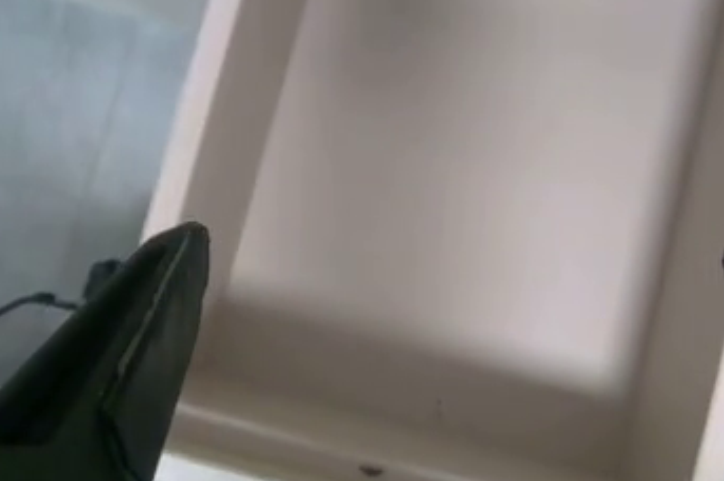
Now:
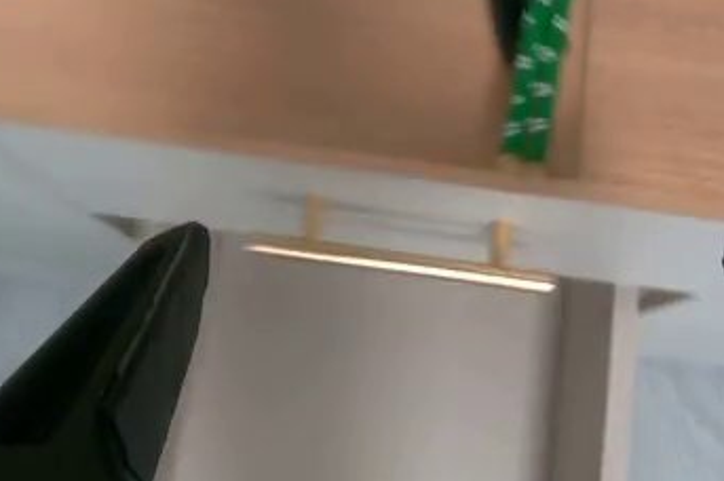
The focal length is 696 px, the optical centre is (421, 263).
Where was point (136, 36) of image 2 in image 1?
out of view
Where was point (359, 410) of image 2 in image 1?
[467, 136]
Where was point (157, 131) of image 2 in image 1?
out of view
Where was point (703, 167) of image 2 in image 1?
out of view
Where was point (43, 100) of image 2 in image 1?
out of view
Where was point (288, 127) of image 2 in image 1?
out of view
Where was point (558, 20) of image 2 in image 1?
out of view
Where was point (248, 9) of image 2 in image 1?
out of view
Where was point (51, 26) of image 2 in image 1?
out of view
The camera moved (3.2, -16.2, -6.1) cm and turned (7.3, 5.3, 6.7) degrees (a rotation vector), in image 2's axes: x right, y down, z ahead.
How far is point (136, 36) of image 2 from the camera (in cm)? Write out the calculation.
Match in image 1: out of view, so can't triangulate
Depth ≈ 23.8 cm
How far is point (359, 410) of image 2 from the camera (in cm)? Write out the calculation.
Match in image 1: (467, 136)
Lens distortion: small
With the camera's turn undone = (467, 136) rotated by (-7.3, -5.3, -6.7) degrees = (393, 225)
Shift in y = 225 − 410 = -185 px
Pixels from centre = 225 − 263 = -38 px
Depth = (focal length × move down − pixels from centre × move ahead) ÷ shift = (696 × (-16.2) − (-38) × (-6.1)) ÷ (-185) = (-11275.2 − 231.8) ÷ (-185) = -11507 ÷ (-185) = 62.2 cm
